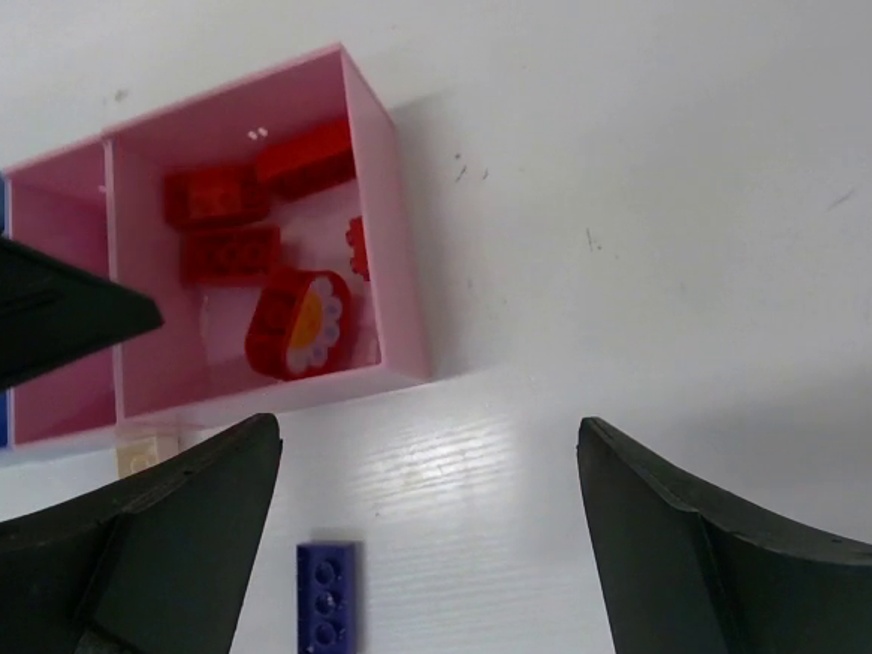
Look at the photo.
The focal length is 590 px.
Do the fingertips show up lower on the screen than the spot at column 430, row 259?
Yes.

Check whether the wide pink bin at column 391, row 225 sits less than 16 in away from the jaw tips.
Yes.

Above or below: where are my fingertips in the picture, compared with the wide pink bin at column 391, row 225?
Below.

